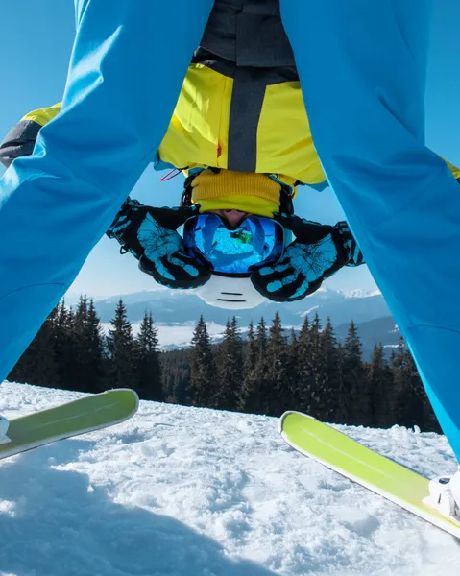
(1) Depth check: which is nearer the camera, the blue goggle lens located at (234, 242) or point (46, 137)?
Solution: point (46, 137)
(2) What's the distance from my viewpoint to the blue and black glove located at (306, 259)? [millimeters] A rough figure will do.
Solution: 1165
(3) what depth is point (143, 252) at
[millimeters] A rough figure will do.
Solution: 1148
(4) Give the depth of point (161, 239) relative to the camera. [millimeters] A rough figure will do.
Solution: 1160
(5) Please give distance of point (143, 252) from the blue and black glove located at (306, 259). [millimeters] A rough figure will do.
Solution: 273
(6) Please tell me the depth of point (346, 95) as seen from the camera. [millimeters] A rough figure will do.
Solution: 775
